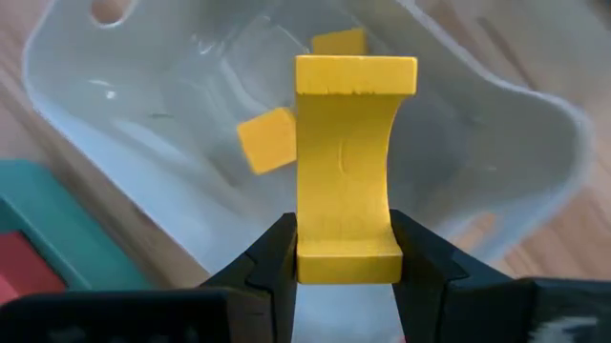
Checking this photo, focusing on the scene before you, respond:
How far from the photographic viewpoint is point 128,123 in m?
0.169

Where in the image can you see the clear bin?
(125, 124)

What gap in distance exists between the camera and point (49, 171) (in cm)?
22.5

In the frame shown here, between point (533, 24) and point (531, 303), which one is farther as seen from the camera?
point (533, 24)

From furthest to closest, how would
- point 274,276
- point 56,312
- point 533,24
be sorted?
point 533,24
point 274,276
point 56,312

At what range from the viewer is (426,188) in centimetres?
19.0

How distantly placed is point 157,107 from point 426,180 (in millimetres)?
176

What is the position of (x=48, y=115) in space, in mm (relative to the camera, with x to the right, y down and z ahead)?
(-112, -24, 130)

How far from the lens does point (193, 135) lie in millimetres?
206

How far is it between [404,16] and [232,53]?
10.9 centimetres

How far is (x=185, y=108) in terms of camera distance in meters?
0.203

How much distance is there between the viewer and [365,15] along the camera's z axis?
18.3cm

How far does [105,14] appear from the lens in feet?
0.667

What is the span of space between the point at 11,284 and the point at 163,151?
0.511 feet

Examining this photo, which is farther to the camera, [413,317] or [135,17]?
[135,17]

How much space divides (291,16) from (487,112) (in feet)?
0.409

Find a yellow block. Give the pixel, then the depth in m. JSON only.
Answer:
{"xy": [348, 171], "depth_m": 0.097}

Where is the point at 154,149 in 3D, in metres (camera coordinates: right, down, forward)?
(-0.085, -0.013, 0.169)

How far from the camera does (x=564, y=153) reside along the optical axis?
0.358 ft
